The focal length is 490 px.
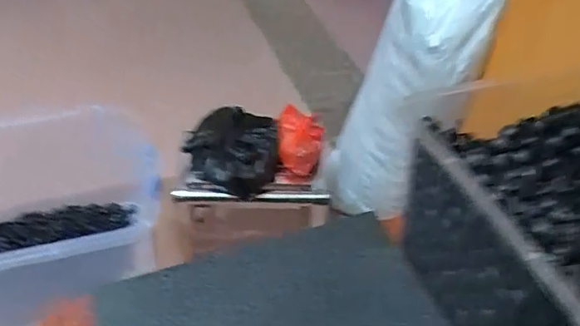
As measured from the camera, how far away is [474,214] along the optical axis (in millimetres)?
312

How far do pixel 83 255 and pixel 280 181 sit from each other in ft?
1.279

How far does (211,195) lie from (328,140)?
455 millimetres

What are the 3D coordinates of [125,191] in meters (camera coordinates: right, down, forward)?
(-0.368, 0.064, 1.089)

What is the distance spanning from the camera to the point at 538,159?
0.405m

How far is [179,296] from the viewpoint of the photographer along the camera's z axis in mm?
382

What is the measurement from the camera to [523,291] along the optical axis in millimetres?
289

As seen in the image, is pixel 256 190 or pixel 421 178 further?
pixel 256 190

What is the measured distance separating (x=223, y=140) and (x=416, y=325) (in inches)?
25.16

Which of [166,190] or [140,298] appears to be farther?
[166,190]

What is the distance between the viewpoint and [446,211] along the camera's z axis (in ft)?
1.159

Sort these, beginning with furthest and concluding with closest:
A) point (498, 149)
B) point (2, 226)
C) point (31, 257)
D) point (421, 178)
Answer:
point (2, 226)
point (31, 257)
point (498, 149)
point (421, 178)

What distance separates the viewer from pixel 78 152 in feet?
3.555

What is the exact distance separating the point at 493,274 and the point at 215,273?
0.210 meters

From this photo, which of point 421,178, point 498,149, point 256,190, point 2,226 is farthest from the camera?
point 2,226

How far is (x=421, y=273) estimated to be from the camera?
394mm

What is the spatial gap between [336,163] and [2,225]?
2.625 feet

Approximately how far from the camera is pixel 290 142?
3.179 ft

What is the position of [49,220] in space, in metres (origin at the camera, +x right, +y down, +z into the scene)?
(-0.528, 0.127, 1.073)

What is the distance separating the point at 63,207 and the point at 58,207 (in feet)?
0.046

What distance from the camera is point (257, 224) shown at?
1092 millimetres

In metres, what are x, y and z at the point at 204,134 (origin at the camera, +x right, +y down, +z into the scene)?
(-0.166, -0.056, 0.952)

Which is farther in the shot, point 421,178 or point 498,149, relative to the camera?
point 498,149
